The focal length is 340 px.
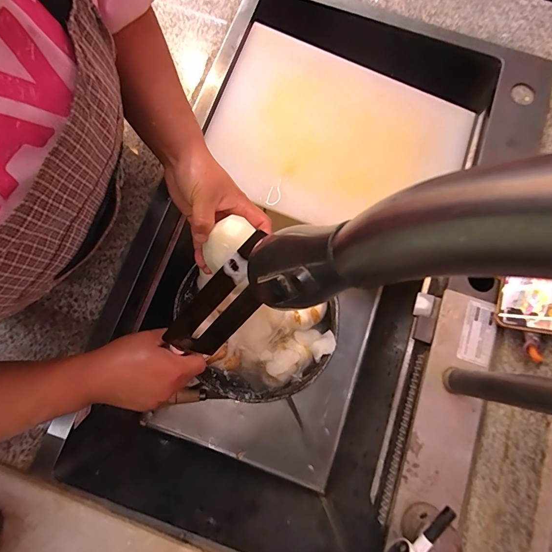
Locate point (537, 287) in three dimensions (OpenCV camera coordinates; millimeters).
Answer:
(293, 13, 393)

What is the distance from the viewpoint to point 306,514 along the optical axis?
0.514 m

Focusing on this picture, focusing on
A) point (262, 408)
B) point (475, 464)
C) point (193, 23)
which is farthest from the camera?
point (262, 408)

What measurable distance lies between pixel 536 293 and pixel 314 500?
1.471ft

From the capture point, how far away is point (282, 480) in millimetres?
583

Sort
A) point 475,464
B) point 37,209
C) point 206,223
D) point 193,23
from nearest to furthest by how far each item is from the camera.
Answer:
point 37,209 < point 206,223 < point 475,464 < point 193,23

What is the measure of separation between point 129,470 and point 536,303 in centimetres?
54.0

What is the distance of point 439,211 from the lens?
9.0cm

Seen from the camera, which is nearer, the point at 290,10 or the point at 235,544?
the point at 235,544

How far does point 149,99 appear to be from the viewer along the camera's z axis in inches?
13.34

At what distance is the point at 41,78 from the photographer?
0.203 meters

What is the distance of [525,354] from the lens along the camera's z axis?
1.351 feet

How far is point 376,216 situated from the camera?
11.4 centimetres

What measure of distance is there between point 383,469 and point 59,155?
466 millimetres

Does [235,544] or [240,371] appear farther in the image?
[240,371]

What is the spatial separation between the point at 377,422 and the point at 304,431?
0.506 feet

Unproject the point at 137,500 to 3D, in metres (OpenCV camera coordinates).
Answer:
(-0.158, 0.254, 0.390)

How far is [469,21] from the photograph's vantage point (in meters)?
0.514

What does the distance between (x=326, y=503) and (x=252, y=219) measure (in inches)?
18.45

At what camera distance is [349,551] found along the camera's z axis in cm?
43.9

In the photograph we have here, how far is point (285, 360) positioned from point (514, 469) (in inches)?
11.04

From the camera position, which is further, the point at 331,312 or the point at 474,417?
the point at 331,312

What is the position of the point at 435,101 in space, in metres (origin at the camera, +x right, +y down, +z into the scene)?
(0.246, -0.271, 0.534)
